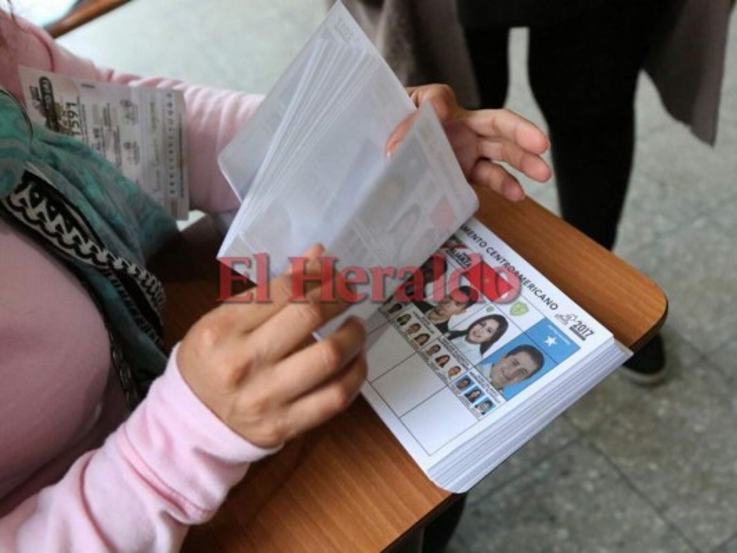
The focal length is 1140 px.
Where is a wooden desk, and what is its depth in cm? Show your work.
Position in the image: (358, 445)
Edges: (184, 549), (611, 255)
Apparent size = sqrt((611 - 184)**2 + (549 - 255)**2) = 518 px
True size ~ 39.1 cm
Distance = focal length * true size / apparent size = 1140 * 39.1 / 518 = 86.1 cm
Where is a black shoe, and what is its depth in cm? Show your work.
Position in the image: (647, 364)
Edges: (633, 382), (661, 336)
Apparent size = sqrt((661 - 633)**2 + (382 - 336)**2) = 54 px
True size ~ 7.4 cm
Distance = focal length * true size / apparent size = 1140 * 7.4 / 54 = 156.2 cm
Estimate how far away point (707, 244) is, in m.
1.769
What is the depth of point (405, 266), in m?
0.912
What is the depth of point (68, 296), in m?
0.873
